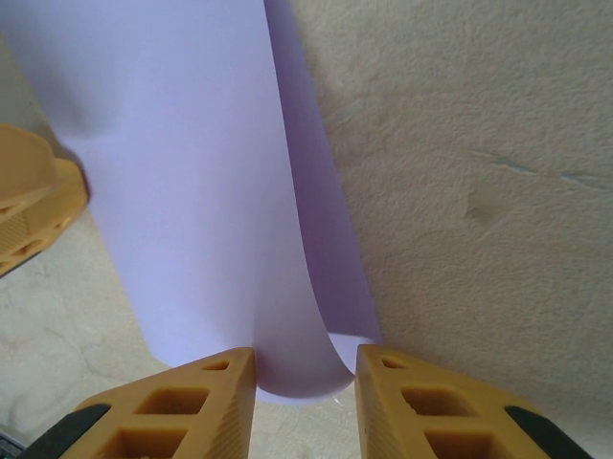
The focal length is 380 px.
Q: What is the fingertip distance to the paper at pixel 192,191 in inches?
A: 2.2
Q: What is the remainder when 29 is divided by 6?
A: Five
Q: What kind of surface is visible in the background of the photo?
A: A plain beige surface with faint marks
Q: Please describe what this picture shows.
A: A folded sheet of lilac paper lies over a beige surface, with yellow-orange gripper fingers at the bottom edge and another yellow-orange object at the left.
